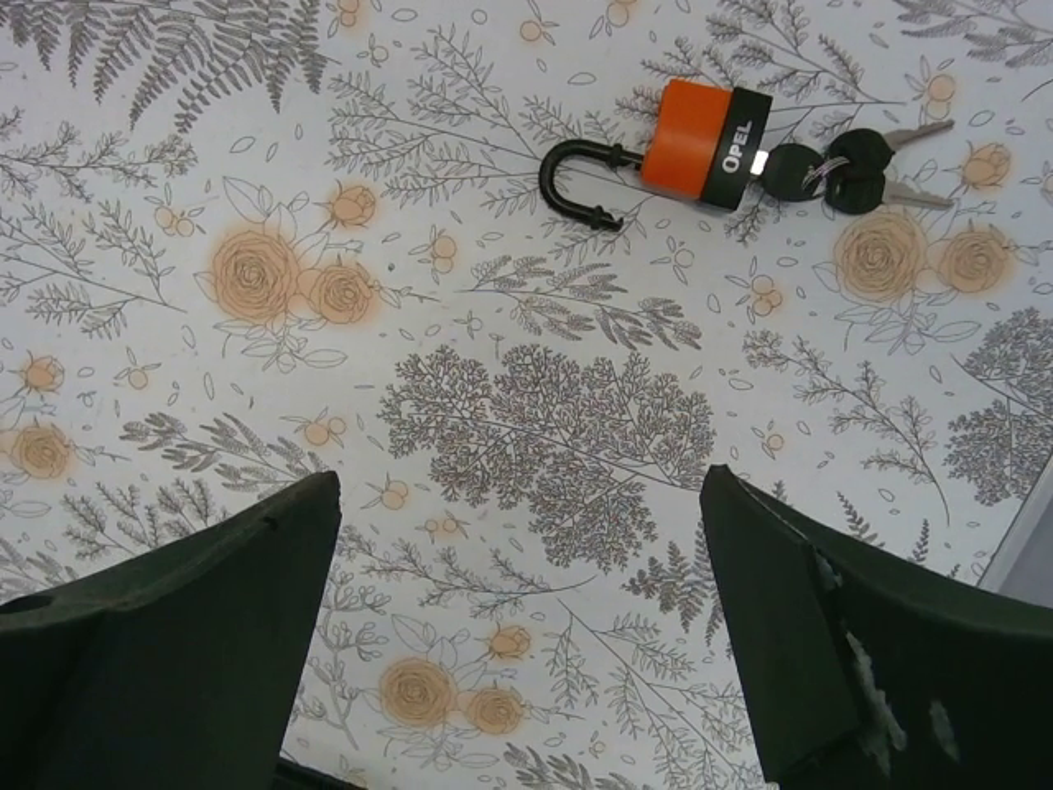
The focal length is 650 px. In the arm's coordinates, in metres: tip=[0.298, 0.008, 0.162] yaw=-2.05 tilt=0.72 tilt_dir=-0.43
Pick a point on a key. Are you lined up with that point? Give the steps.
Key: at (792, 163)
Spot straight below the gripper: (538, 394)
Error right in the image ≈ 0.103 m
Error up in the image ≈ 0.099 m
Image right, in the arm's axes = (cos(yaw), sin(yaw)) = (cos(-2.05), sin(-2.05)) = (-0.461, -0.887)
Image up, in the arm's axes = (-sin(yaw), cos(yaw)) = (0.887, -0.461)
Move = error right × image right + error up × image up = 0.103 × (-0.461, -0.887) + 0.099 × (0.887, -0.461) = (0.040, -0.137) m
New position = tip + move = (0.298, 0.008) + (0.040, -0.137) = (0.338, -0.129) m
Distance to move = √(0.040² + (-0.137)²) = 0.143 m
Lined up (within 0.02 m)? 0.143 ≥ 0.02, so no
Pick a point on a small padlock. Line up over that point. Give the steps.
Small padlock: at (700, 157)
Spot straight below the gripper: (538, 394)
Error right in the image ≈ 0.064 m
Error up in the image ≈ 0.100 m
Image right, in the arm's axes = (cos(yaw), sin(yaw)) = (cos(-2.05), sin(-2.05)) = (-0.461, -0.887)
Image up, in the arm's axes = (-sin(yaw), cos(yaw)) = (0.887, -0.461)
Move = error right × image right + error up × image up = 0.064 × (-0.461, -0.887) + 0.100 × (0.887, -0.461) = (0.059, -0.103) m
New position = tip + move = (0.298, 0.008) + (0.059, -0.103) = (0.357, -0.095) m
Distance to move = √(0.059² + (-0.103)²) = 0.119 m
Lined up to begin with (within 0.02 m)? 0.119 ≥ 0.02, so no
